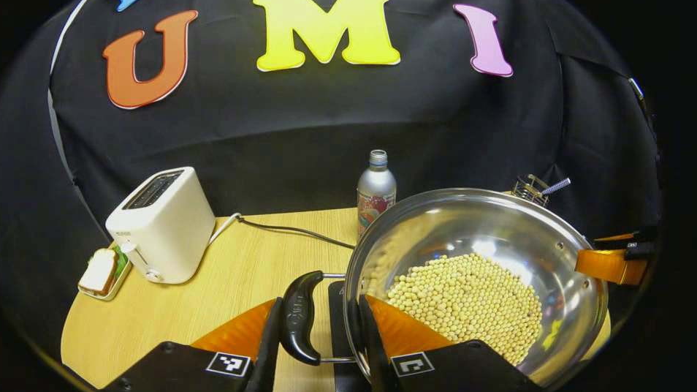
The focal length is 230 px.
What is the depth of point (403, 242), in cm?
21.4
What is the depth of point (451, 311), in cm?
17.5
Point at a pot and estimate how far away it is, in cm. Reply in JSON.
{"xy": [483, 277], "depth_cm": 20.0}
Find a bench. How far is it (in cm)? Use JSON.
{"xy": [205, 299], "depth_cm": 30.6}
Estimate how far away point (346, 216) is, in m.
0.484
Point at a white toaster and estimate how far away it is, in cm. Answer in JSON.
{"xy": [161, 222], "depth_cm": 28.4}
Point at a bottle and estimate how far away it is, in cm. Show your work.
Position in the image: (375, 193)
Endpoints: (356, 191), (396, 191)
Size in pixels = 396 - 356 = 40 px
Real size ~ 5.9 cm
Depth = focal length * real size / size in pixels = 230 * 5.9 / 40 = 33.9 cm
